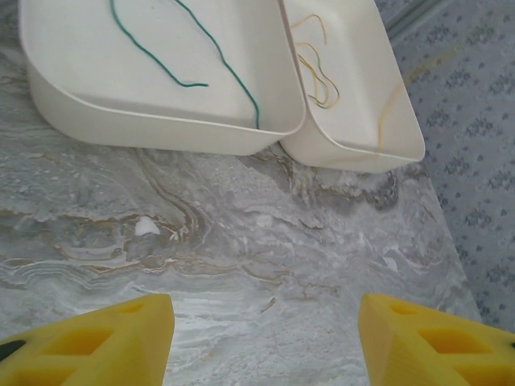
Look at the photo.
Which way should I jog the tool to line it up with the white tray at (97,88), left or right?
Answer: The answer is left.
What's the approach distance from the fingertips to the white tray at (97,88)? Round it.
Answer: It's 24cm.
On the wrist camera, does the arm need to shift up or down to be pointed dead at the white tray at (97,88)?
Answer: Go up.
